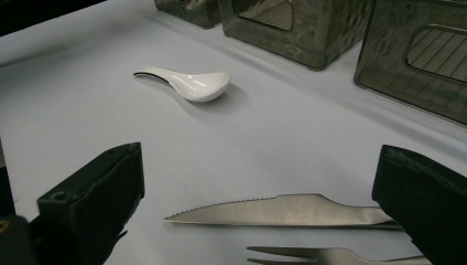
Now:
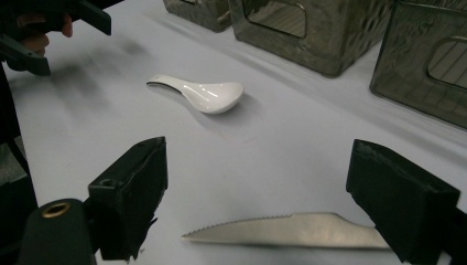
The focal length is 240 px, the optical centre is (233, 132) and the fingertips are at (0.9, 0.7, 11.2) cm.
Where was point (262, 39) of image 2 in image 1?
[250, 34]
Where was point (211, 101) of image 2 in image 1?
[198, 90]
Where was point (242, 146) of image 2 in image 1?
[228, 133]
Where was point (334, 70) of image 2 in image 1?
[319, 63]
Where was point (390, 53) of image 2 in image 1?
[372, 45]
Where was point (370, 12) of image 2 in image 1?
[354, 9]
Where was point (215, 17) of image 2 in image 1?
[204, 14]
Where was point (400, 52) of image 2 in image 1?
[382, 44]
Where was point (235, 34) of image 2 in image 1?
[223, 30]
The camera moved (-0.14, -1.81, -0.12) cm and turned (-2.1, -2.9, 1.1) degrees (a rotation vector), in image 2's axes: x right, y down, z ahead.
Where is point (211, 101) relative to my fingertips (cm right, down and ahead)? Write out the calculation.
Same point in image 1: (198, 90)
Lens distortion: small
Without the rotation = (198, 90) rotated by (2.1, 2.9, -1.1) degrees = (209, 82)
Shift in y = 82 - 101 = -19 px
Pixels from centre = 82 - 132 = -50 px
Depth = (focal length × move down - pixels from centre × move ahead) / shift = (240 × (-1.81) - (-50) × (-0.12)) / (-19) = (-434.4 - 6) / (-19) = -440.4 / (-19) = 23.2 cm
Right of the camera = (x - centre x) × depth / focal length = (211 - 233) × 23.2 / 240 = -2.1 cm
Down from the camera = (y - centre y) × depth / focal length = (101 - 132) × 23.2 / 240 = -3.0 cm
From the fingertips = (right, down, depth) - fingertips = (-2.1, -3.0, 23.2) - (0.9, 0.7, 11.2) = (-3.0, -3.7, 12.0) cm
Is that point where the fingertips would close? no
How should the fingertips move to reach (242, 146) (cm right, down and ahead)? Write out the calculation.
Same point in image 1: (228, 133)
Lens distortion: small
Without the rotation = (228, 133) rotated by (2.1, 2.9, -1.1) degrees = (240, 124)
Shift in y = 124 - 146 = -22 px
Pixels from centre = 124 - 132 = -8 px
Depth = (focal length × move down - pixels from centre × move ahead) / shift = (240 × (-1.81) - (-8) × (-0.12)) / (-22) = (-434.4 - 0.96) / (-22) = -435.36 / (-22) = 19.8 cm
Right of the camera = (x - centre x) × depth / focal length = (242 - 233) × 19.8 / 240 = 0.7 cm
Down from the camera = (y - centre y) × depth / focal length = (146 - 132) × 19.8 / 240 = 1.2 cm
From the fingertips = (right, down, depth) - fingertips = (0.7, 1.2, 19.8) - (0.9, 0.7, 11.2) = (-0.2, 0.5, 8.6) cm
Is that point where the fingertips would close? no
